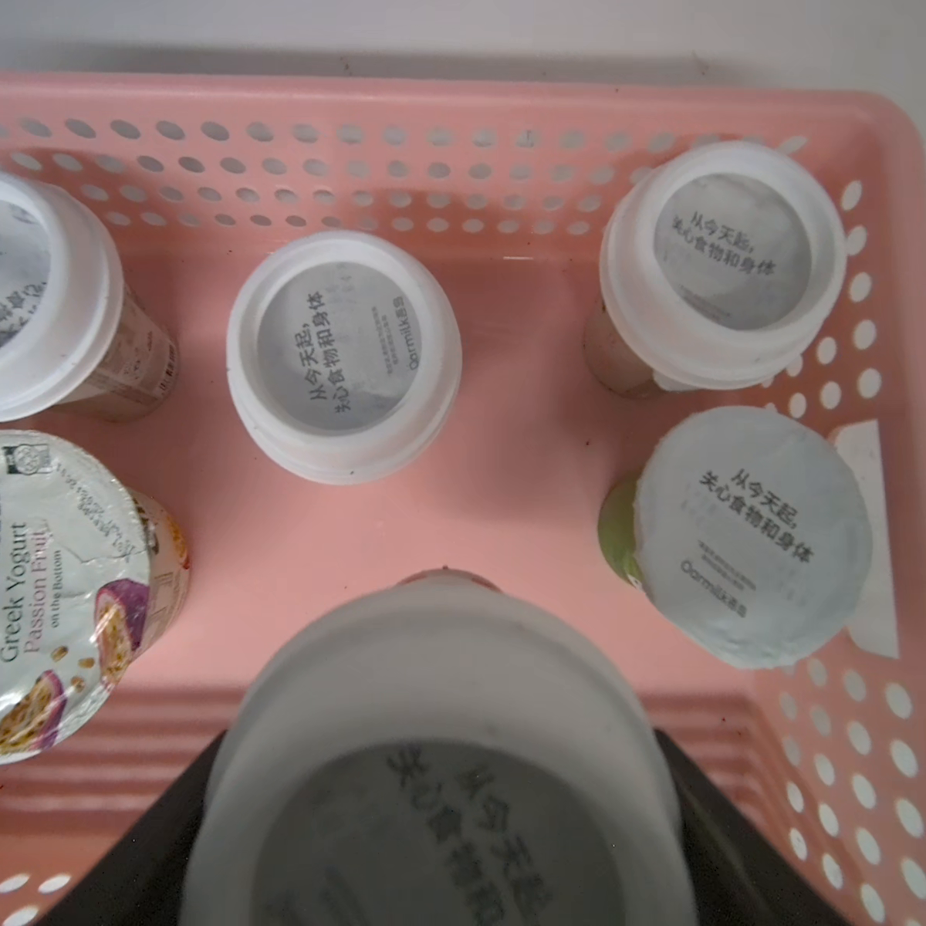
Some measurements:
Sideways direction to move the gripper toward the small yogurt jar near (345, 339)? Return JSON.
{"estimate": "left"}
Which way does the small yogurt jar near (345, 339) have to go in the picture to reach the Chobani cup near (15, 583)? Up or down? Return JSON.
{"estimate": "down"}
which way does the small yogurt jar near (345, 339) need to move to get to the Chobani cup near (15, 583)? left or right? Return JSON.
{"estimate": "left"}
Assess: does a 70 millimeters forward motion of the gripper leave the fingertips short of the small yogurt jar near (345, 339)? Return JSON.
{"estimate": true}
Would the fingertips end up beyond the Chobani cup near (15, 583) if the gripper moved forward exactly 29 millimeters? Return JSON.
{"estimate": false}
